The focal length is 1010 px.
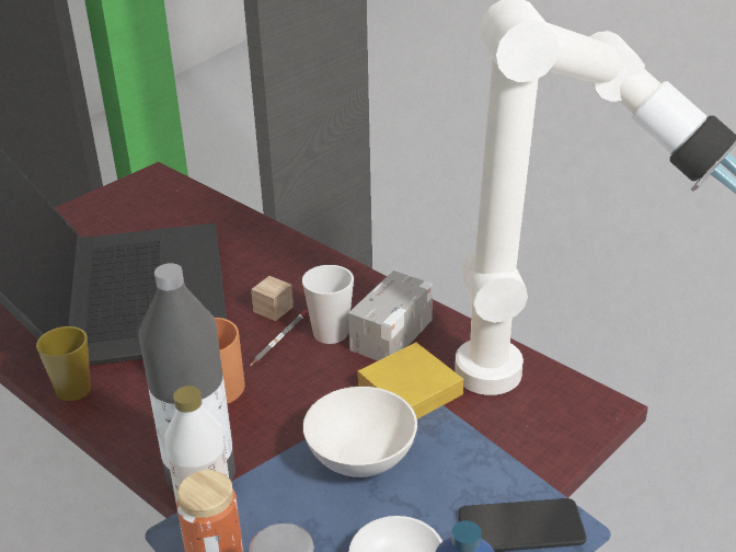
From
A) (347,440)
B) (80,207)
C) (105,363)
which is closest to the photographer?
(347,440)

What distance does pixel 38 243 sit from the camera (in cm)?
157.6

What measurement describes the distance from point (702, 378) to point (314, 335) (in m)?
1.321

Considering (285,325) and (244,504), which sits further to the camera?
(285,325)

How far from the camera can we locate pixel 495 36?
112.8 cm

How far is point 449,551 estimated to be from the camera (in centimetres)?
103.8

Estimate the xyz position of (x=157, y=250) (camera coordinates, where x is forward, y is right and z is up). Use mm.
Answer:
(1705, -354, 43)

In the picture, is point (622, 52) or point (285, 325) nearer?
point (622, 52)

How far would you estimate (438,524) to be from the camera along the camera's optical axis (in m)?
1.213

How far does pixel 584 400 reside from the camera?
4.561ft

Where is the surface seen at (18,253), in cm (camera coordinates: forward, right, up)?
(149.3, -51.4, 3.3)

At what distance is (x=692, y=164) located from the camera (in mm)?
1358

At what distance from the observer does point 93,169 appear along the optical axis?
286.6 cm

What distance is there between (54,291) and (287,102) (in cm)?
90.8

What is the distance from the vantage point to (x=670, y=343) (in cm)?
258.2

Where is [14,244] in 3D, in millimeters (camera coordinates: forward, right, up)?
(1498, -520, 46)

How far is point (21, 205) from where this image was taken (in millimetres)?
1589

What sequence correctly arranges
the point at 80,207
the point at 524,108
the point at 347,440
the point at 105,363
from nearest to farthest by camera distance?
the point at 524,108 → the point at 347,440 → the point at 105,363 → the point at 80,207

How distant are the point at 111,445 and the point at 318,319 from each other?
34.0 centimetres

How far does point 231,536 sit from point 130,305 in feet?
1.843

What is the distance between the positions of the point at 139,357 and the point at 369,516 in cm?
45.6

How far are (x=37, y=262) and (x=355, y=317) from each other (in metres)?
0.496

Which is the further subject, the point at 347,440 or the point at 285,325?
the point at 285,325
